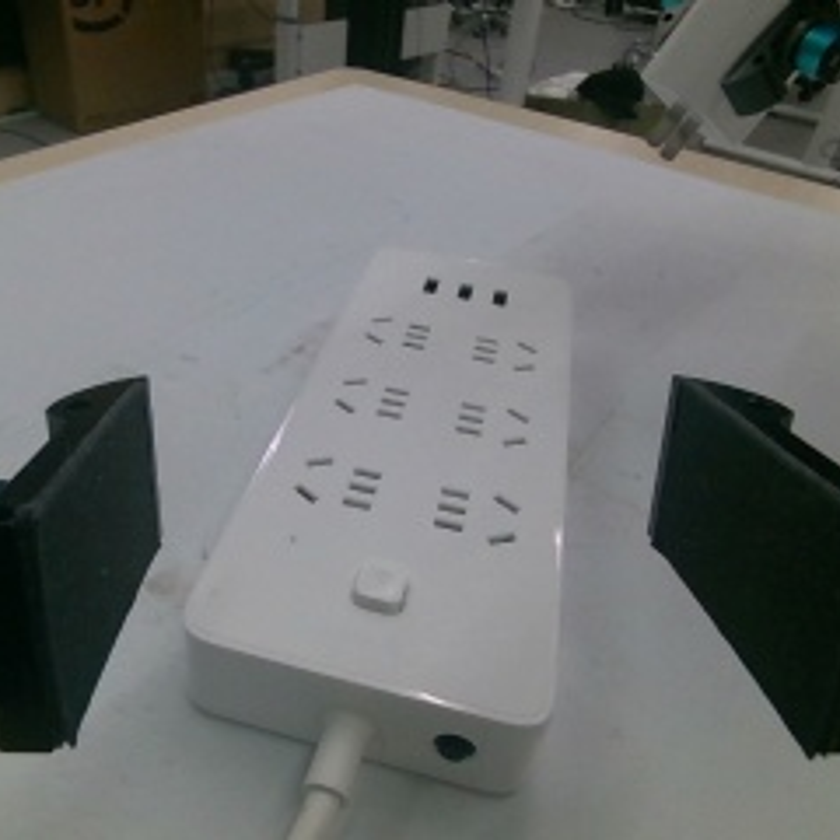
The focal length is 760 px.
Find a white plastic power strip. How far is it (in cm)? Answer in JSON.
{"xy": [372, 610], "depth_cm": 18.0}
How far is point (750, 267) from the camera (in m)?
0.411
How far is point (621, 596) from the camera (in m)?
0.225
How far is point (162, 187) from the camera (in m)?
0.449
